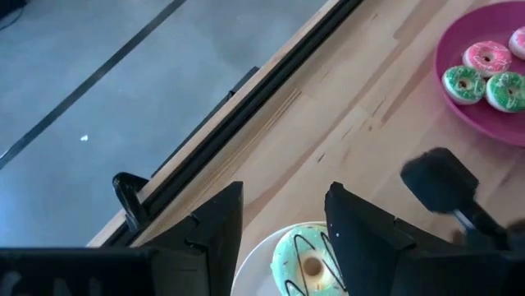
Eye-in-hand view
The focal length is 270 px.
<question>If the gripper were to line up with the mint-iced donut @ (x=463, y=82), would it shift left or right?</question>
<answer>right</answer>
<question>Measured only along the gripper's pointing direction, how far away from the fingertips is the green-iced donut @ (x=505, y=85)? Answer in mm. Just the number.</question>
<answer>216</answer>
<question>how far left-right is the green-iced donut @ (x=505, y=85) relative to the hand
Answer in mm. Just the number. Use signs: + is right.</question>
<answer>267</answer>
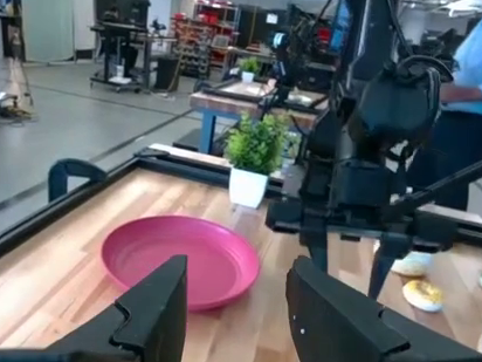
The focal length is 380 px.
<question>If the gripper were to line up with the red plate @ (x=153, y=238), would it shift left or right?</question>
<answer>left</answer>
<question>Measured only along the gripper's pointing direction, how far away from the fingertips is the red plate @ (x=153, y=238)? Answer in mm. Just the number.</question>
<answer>394</answer>
